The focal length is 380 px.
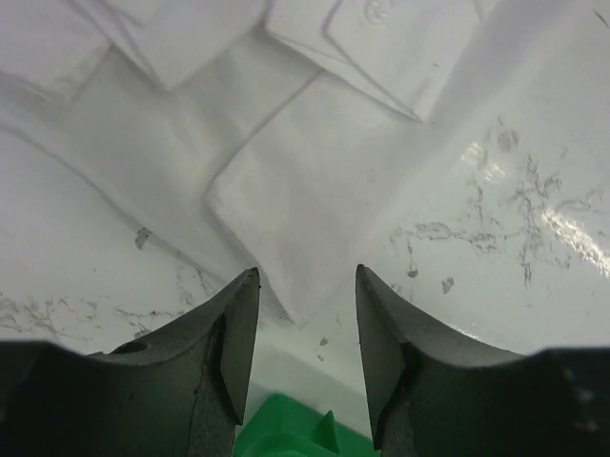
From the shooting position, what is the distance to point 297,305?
22.2 centimetres

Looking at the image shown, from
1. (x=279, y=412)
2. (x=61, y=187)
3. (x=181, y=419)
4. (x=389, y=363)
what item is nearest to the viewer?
(x=181, y=419)

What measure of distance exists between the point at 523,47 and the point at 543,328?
0.181 m

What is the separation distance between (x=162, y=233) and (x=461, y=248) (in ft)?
0.583

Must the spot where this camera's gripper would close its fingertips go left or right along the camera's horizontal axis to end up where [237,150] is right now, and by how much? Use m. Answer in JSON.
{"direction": "left", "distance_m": 0.037}

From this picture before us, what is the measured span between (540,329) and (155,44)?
0.285 metres

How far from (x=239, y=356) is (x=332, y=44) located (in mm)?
151

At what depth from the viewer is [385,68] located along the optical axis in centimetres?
19.4

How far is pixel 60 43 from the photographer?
159 mm

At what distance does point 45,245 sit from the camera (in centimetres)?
20.2

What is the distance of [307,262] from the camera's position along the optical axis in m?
0.220

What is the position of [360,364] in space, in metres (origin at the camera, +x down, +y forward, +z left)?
(0.088, 0.245, -0.033)

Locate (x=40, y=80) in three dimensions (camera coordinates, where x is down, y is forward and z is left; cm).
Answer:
(-6.4, 15.9, 11.6)

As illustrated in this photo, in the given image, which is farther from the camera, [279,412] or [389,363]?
[279,412]

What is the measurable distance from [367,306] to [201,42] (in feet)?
0.434

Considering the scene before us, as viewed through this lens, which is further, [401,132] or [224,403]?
[401,132]

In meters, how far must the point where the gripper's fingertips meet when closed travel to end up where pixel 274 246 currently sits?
0.068

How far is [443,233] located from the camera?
0.226 metres

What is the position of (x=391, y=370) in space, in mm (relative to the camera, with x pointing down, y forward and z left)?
(31, 81, -18)

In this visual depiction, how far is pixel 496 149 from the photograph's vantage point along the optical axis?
0.216 metres

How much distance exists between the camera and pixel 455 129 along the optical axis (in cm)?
19.9

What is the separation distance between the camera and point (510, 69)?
0.633 feet

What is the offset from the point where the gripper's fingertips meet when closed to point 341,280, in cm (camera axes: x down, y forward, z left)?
(1.2, 7.8, -2.1)

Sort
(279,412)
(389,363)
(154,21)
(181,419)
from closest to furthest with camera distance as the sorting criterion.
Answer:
(181,419) < (389,363) < (154,21) < (279,412)

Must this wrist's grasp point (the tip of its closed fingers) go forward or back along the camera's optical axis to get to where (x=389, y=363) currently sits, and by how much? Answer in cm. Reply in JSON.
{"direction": "back", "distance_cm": 6.6}

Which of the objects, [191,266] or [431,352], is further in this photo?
[191,266]

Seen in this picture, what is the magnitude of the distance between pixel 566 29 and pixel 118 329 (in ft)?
0.966
